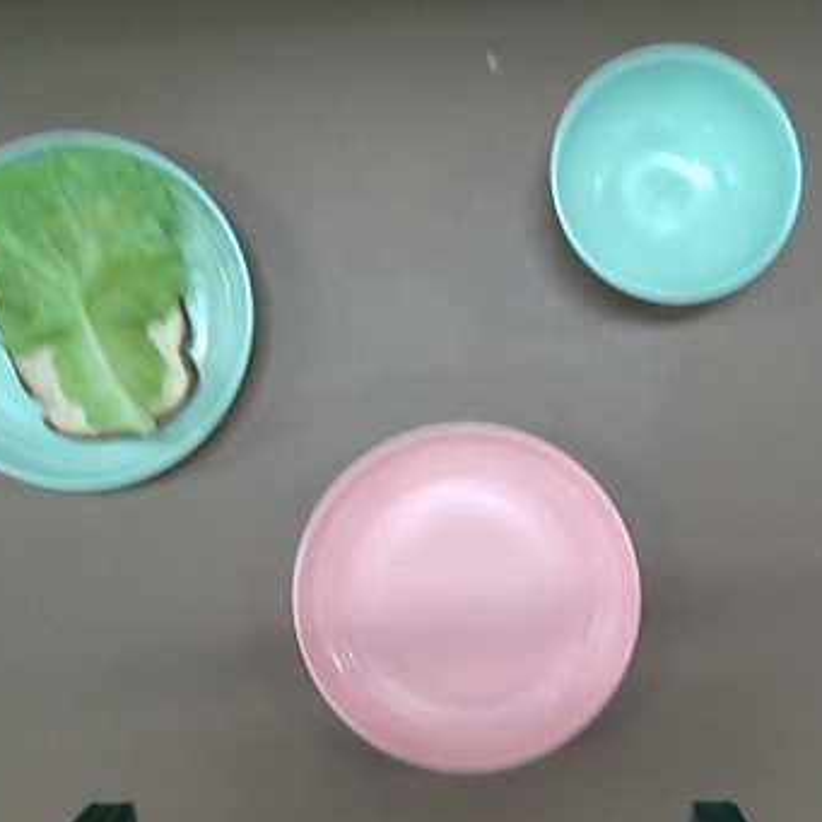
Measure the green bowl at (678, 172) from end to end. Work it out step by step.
True size ≈ 13.9 cm
Opposite edges: (677, 44), (677, 302)
Size in pixels = 302 - 44 = 258 px
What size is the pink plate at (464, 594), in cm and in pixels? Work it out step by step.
True size ≈ 20.1 cm
Opposite edges: (467, 425), (467, 772)
Size in pixels = 772 - 425 = 347 px
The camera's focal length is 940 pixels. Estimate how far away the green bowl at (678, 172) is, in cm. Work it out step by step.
Distance from the camera = focal length * true size / size in pixels = 940 * 13.9 / 258 = 50.6 cm
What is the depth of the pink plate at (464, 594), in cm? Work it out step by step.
Distance from the camera = focal length * true size / size in pixels = 940 * 20.1 / 347 = 54.4 cm
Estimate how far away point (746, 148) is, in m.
0.521
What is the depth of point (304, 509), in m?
0.558
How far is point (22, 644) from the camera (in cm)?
55.8
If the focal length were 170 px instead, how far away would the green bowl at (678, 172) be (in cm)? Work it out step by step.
Distance from the camera = focal length * true size / size in pixels = 170 * 13.9 / 258 = 9.2 cm
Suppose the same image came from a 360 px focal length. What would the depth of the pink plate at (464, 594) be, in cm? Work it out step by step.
Distance from the camera = focal length * true size / size in pixels = 360 * 20.1 / 347 = 20.9 cm
